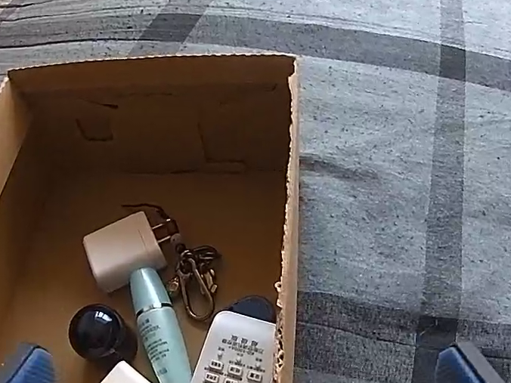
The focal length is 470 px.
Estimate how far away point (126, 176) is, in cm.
37.7
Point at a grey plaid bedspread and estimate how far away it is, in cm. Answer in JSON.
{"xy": [484, 142], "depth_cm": 36.6}
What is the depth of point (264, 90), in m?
0.301
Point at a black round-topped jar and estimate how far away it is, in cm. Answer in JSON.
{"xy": [100, 332], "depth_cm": 26.9}
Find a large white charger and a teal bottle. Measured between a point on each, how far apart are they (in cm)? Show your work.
Large white charger: pixel (125, 251), depth ≈ 30.7 cm
Teal bottle: pixel (157, 338), depth ≈ 27.5 cm
Difference across the image ≈ 5.8 cm
Depth difference = 30.7 − 27.5 = 3.2 cm
Straight-line distance = √(difference across the image² + depth difference²) = √(5.8² + 3.2²) = 6.6 cm
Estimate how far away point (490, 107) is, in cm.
38.7
